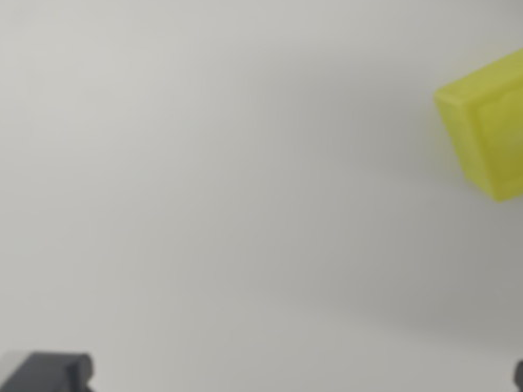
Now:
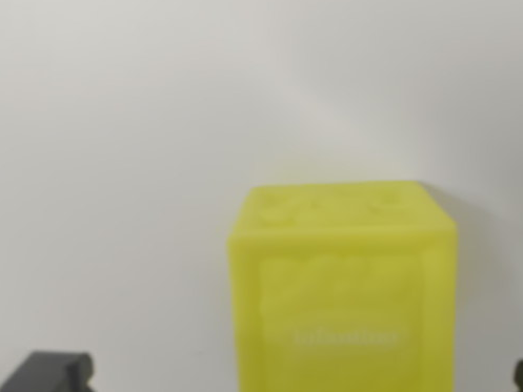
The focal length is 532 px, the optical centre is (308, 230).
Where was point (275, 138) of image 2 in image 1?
[437, 59]
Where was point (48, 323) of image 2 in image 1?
[346, 218]
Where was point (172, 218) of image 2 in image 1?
[394, 129]
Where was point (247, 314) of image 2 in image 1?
[479, 139]
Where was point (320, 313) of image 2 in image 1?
[515, 124]
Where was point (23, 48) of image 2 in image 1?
[291, 71]
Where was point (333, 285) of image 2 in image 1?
[517, 106]
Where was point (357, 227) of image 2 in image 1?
[518, 73]
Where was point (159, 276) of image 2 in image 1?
[398, 166]
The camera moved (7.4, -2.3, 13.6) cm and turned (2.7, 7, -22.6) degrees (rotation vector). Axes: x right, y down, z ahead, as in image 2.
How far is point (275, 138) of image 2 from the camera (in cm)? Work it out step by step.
In image 1: (437, 59)
Lens distortion: small
Corrected for the turn = (437, 59) rotated by (-2.7, -7, 22.6) degrees = (419, 138)
Disparity in x = 419 - 275 = 144 px
Pixels from centre = 419 - 308 = 111 px
Depth = (focal length * move right - pixels from centre * move ahead) / disparity = (532 * 7.4 - 111 * 13.6) / 144 = (3936.8 - 1509.6) / 144 = 2427.2 / 144 = 16.9 cm
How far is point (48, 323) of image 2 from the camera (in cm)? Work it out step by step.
In image 1: (346, 218)
Lens distortion: small
Corrected for the turn = (346, 218) rotated by (-2.7, -7, 22.6) degrees = (279, 245)
Disparity in x = 279 - 48 = 231 px
Pixels from centre = 279 - 308 = -29 px
Depth = (focal length * move right - pixels from centre * move ahead) / disparity = (532 * 7.4 - (-29) * 13.6) / 231 = (3936.8 - (-394.4)) / 231 = 4331.2 / 231 = 18.7 cm
